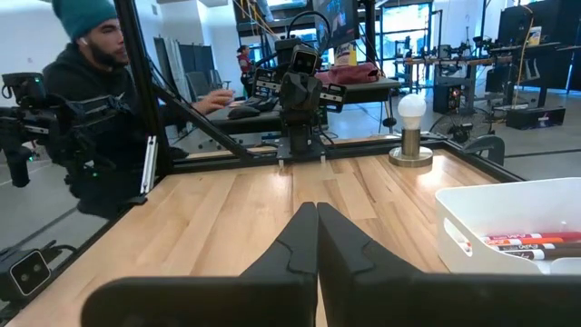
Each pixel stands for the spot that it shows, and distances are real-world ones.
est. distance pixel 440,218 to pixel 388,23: 4.8 m
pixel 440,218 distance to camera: 0.3 m
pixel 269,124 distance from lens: 1.1 m
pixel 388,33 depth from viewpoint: 4.5 m
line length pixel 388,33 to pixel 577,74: 2.5 m
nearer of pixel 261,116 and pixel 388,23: Pixel 261,116
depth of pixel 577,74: 3.8 m
